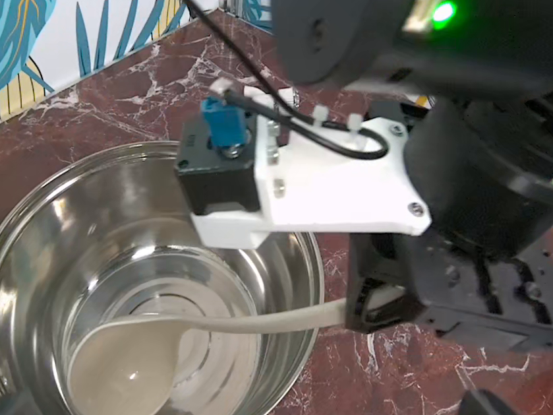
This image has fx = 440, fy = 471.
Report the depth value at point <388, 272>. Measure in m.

0.180 metres

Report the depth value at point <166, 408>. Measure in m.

0.395 metres

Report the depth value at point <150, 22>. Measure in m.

0.759 metres

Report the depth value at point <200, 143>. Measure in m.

0.165 metres

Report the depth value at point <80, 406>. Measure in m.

0.323 metres

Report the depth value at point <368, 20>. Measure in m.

0.075 metres

